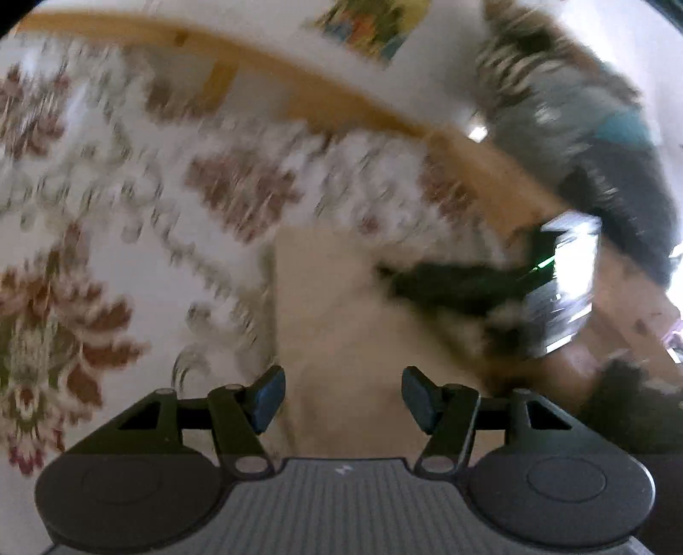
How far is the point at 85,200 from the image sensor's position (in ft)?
0.68

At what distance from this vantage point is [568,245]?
0.503ft

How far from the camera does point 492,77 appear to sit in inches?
19.83

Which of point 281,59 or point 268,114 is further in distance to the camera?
point 268,114

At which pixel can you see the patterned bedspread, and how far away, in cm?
(128, 239), 22.4 cm

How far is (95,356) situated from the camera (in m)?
0.14

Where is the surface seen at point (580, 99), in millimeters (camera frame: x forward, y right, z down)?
(368, 430, -359)

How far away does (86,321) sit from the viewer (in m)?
0.15

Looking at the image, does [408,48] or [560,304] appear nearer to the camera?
[560,304]

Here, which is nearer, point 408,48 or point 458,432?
point 458,432

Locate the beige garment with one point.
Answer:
(342, 308)

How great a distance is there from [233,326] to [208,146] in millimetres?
294

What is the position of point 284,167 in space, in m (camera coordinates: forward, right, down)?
(0.421, -0.085, -0.183)

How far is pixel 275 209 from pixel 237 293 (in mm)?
154

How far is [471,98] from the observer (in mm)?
727

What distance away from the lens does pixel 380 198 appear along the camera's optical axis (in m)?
0.49

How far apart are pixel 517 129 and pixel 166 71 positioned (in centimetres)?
66.6

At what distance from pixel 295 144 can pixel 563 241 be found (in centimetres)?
45.7

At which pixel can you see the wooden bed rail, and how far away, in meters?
[325,103], 0.559 meters

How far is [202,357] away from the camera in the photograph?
0.625 ft
